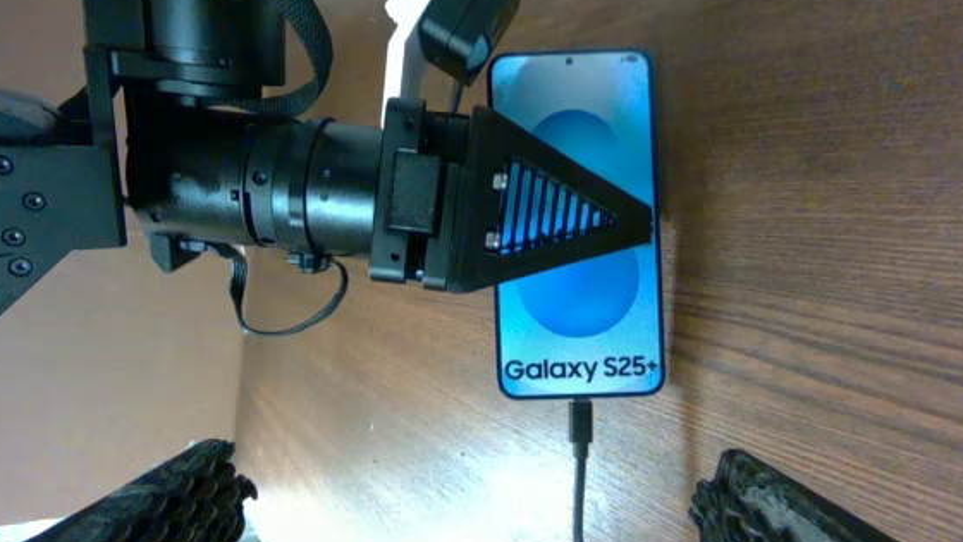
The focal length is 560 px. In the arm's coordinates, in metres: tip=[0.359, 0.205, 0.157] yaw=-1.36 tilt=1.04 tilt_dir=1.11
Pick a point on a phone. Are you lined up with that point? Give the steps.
Phone: pixel (576, 312)
Spot straight below the gripper: (864, 409)
Gap right in the picture ≈ -0.079 m
Gap up in the picture ≈ 0.035 m
Picture right, in the arm's axes = (cos(yaw), sin(yaw)) = (cos(-1.36), sin(-1.36)) = (0.209, -0.978)
Picture up, in the arm's axes = (-sin(yaw), cos(yaw)) = (0.978, 0.209)
Move = gap right × picture right + gap up × picture up = -0.079 × (0.209, -0.978) + 0.035 × (0.978, 0.209) = (0.018, 0.085) m
Goal = tip + move = (0.359, 0.205) + (0.018, 0.085) = (0.377, 0.290) m
Length of the move = √(0.018² + 0.085²) = 0.087 m
Lined up (within 0.02 m)? 0.087 ≥ 0.02, so no
